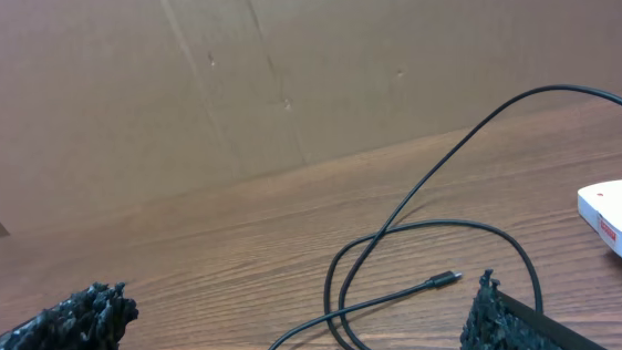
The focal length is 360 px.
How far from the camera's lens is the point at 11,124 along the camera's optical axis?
738 millimetres

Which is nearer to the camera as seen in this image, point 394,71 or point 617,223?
point 617,223

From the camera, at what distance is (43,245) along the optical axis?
74.7 cm

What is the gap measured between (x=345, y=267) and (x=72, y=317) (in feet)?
1.088

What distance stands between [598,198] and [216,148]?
0.568m

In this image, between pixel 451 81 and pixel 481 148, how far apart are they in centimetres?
12.1

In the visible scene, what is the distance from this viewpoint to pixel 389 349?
287 mm

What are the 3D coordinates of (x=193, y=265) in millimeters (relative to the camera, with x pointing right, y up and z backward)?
(-162, -124, -488)

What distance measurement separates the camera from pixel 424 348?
0.279m

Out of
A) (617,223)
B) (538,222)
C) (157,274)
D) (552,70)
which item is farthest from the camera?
(552,70)

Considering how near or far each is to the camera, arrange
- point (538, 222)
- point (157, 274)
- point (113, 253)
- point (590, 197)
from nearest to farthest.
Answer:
point (590, 197), point (538, 222), point (157, 274), point (113, 253)

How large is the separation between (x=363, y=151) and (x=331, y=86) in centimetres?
12.5

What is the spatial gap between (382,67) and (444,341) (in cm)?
41.5

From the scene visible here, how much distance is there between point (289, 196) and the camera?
0.577 m

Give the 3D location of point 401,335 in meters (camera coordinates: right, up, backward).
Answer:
(0.073, -0.130, -0.295)

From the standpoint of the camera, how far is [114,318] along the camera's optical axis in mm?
89

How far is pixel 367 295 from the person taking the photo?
0.344 metres

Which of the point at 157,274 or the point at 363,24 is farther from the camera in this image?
the point at 363,24

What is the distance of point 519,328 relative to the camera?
7.6 centimetres

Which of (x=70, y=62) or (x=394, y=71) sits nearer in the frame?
(x=394, y=71)

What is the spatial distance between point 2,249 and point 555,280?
1062 mm

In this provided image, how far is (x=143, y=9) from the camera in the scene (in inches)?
23.14

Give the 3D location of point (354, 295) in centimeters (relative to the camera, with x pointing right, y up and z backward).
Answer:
(4.2, -11.6, -34.9)
